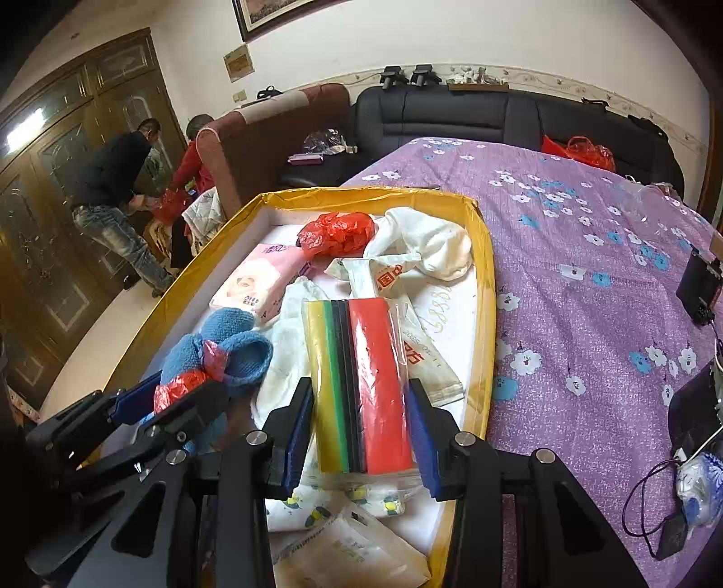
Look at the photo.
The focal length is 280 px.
Q1. is the spot at pixel x=129, y=409 more distant from the lens than the purple flowered tablecloth located at x=588, y=317
Yes or no?
A1. No

Q2. distance camera the spot at pixel x=303, y=283
Report lengths in centimeters.
A2. 17.6

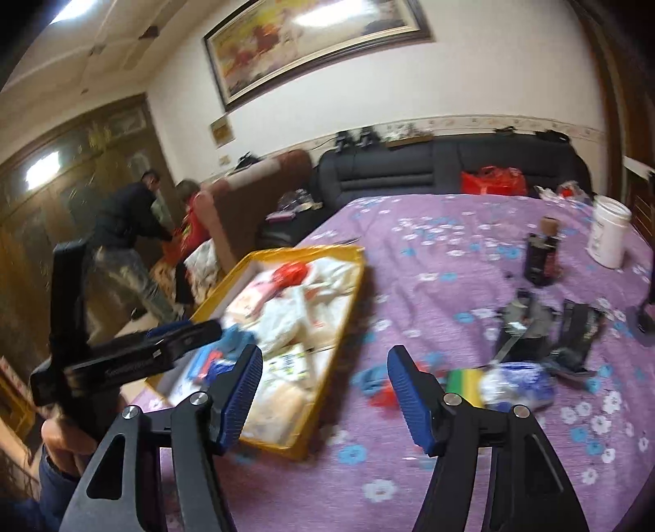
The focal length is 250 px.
Q3. is the purple flowered counter located at x=450, y=262 more distant from the lens than the spot at pixel x=407, y=93
Yes or no?
A3. No

Q4. distance camera the spot at pixel x=403, y=100
Report lengths in centimeters.
A4. 127.9

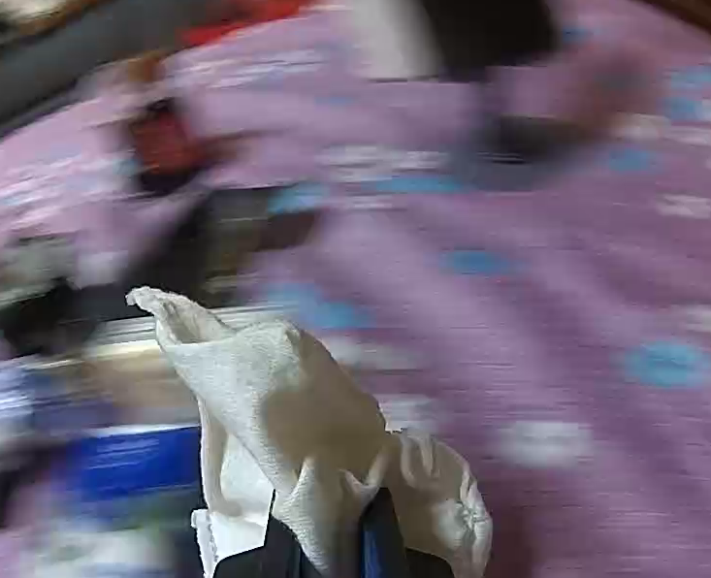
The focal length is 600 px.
Q5. is the spot at pixel x=178, y=235 more distant from the lens than the crumpled white cloth located at x=273, y=397
Yes or no?
A5. Yes

Q6. distance camera the spot at pixel x=269, y=275
Report lengths in centimeters.
A6. 27.3

